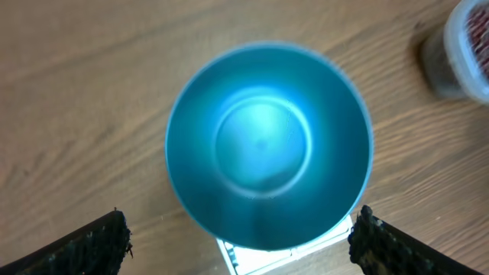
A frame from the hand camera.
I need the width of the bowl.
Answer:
169 mm
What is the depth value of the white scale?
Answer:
283 mm
